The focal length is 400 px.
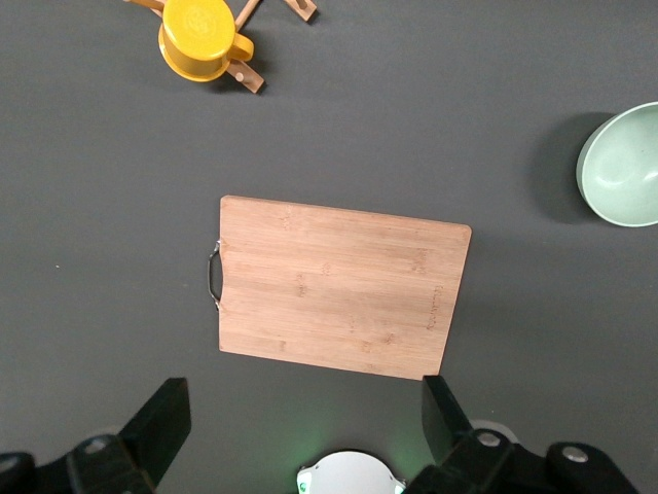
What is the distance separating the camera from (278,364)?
23.98 inches

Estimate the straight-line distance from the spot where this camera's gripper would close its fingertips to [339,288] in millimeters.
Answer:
390

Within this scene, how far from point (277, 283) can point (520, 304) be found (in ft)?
1.11

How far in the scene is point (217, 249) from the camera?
0.56 m

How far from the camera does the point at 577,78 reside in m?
0.46

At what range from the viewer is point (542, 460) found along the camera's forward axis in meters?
0.10

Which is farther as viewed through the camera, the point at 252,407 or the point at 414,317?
the point at 252,407

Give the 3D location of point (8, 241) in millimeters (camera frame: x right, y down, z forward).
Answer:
(-479, -15, 585)

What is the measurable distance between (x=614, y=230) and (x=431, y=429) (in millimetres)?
499

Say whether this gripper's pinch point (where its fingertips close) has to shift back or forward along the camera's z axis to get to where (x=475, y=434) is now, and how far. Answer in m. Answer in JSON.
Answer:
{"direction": "back", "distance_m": 0.056}

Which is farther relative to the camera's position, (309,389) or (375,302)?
(309,389)

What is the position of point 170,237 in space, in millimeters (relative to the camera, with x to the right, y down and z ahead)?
(-229, -20, 561)

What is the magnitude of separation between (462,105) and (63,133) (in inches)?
20.39

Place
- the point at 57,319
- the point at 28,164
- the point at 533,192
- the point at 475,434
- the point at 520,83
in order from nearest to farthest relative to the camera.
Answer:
the point at 475,434, the point at 520,83, the point at 533,192, the point at 28,164, the point at 57,319

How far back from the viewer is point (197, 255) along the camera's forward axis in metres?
0.57

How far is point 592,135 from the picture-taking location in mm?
441

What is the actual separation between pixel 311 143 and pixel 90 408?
57.9 cm

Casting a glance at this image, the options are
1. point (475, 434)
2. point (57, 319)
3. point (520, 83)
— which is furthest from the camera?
point (57, 319)

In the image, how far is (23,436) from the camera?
70.3cm

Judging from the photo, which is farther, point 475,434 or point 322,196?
point 322,196

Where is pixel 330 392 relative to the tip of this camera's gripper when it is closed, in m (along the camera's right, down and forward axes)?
(0.008, 0.156, 0.452)

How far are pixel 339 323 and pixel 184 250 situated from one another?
0.24m

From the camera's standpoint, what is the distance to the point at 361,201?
1.710ft

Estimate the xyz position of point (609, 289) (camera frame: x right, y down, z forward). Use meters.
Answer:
(0.371, 0.051, 0.529)

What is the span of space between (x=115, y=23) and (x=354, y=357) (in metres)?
0.54

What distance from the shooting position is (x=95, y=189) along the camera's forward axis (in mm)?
549

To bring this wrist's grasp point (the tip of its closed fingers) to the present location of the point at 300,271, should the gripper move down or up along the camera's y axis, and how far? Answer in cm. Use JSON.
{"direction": "up", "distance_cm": 3.5}
